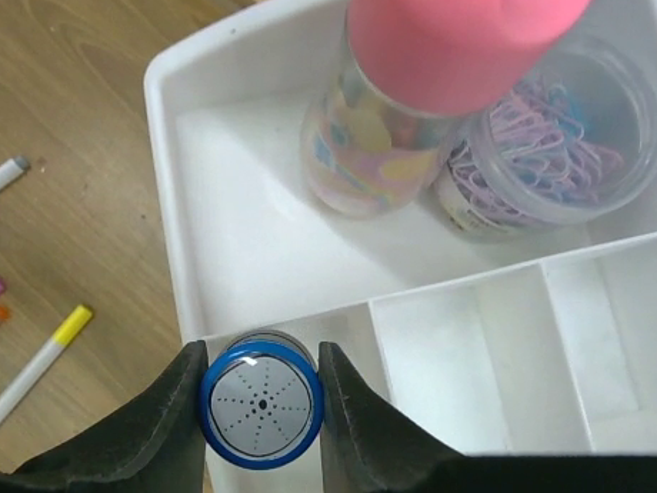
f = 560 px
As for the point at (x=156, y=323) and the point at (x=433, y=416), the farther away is the point at (x=156, y=323).
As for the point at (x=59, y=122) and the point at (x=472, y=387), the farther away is the point at (x=59, y=122).
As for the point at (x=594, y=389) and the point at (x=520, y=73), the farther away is the point at (x=594, y=389).
